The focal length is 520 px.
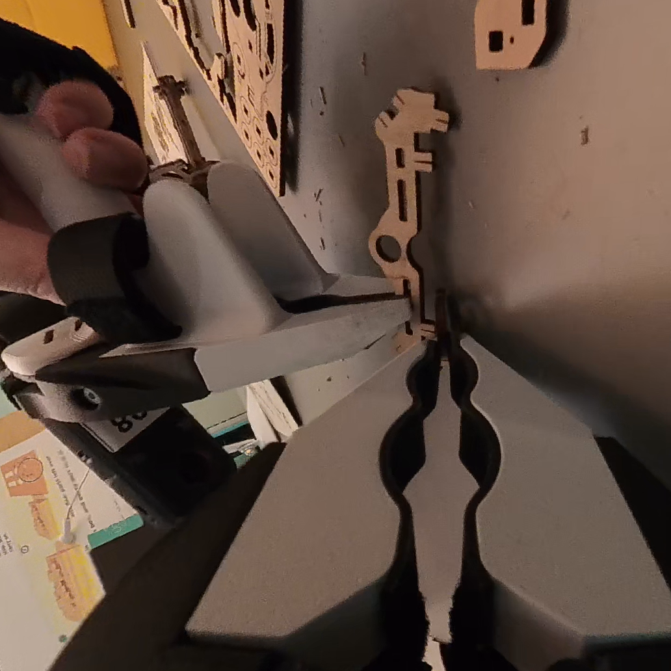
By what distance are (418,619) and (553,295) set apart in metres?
0.213

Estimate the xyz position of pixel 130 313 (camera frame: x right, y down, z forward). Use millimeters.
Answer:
(-54, -5, 164)

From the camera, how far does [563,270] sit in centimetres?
10.4

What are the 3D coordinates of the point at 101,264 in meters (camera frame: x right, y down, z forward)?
(-0.059, -0.017, 0.159)

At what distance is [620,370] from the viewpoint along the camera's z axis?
9.7 cm

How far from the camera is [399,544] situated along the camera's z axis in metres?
0.073

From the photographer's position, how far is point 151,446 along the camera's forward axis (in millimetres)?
253

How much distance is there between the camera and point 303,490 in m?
0.086

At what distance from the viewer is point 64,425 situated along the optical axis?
245 mm

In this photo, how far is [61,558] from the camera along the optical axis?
52.0cm

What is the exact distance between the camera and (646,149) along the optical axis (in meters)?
0.078

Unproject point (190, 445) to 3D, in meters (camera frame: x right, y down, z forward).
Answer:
(-0.064, 0.054, 0.262)

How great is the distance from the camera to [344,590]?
67 millimetres
